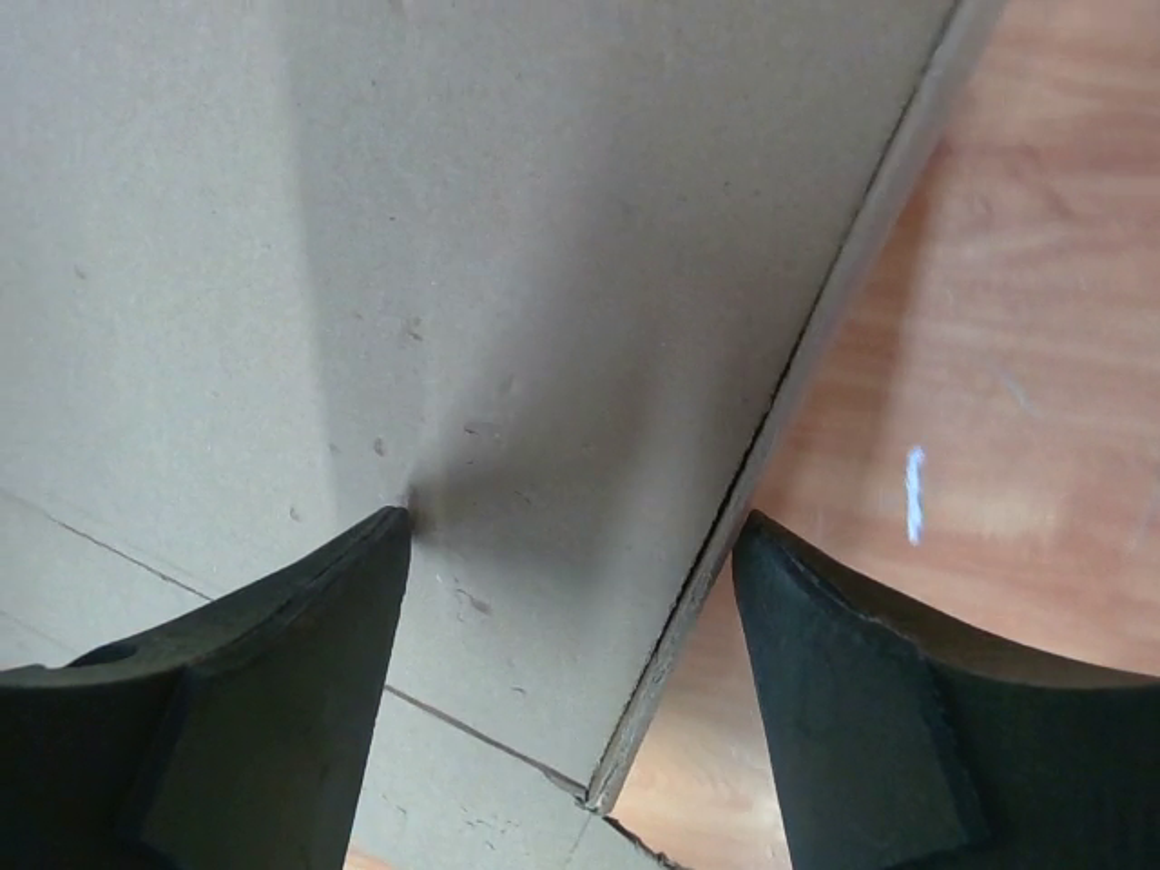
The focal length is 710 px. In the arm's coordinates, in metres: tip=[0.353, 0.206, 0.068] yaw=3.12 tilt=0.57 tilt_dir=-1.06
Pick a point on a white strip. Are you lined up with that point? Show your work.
White strip: pixel (916, 457)
Where the gripper would land: (544, 523)
Offset right in the image ≈ 0.077 m
Offset up in the image ≈ 0.004 m
Image right, in the arm's axes = (cos(yaw), sin(yaw)) = (cos(3.12), sin(3.12)) = (-1.000, 0.022)
Image up, in the arm's axes = (-sin(yaw), cos(yaw)) = (-0.022, -1.000)
Move = offset right * image right + offset up * image up = 0.077 * (-1.000, 0.022) + 0.004 * (-0.022, -1.000) = (-0.077, -0.002) m
Goal = tip + move = (0.353, 0.206) + (-0.077, -0.002) = (0.276, 0.204) m
Distance to move = sqrt((-0.077)^2 + (-0.002)^2) = 0.077 m
Lined up (within 0.02 m)? 0.077 >= 0.02, so no
